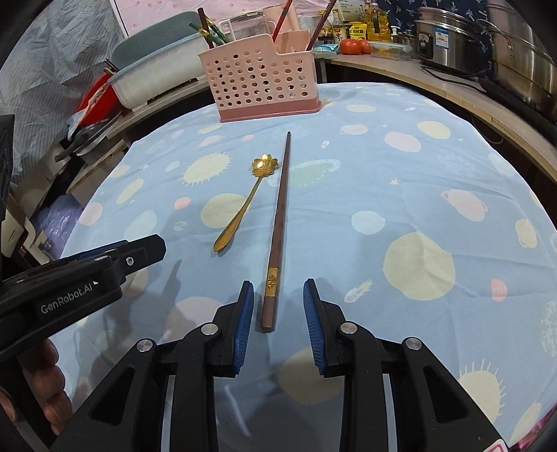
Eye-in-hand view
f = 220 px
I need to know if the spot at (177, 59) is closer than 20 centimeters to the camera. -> no
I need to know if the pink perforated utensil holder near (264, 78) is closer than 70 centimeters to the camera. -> yes
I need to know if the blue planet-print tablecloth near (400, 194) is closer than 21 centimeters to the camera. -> yes
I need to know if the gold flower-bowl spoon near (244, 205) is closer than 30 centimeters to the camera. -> yes
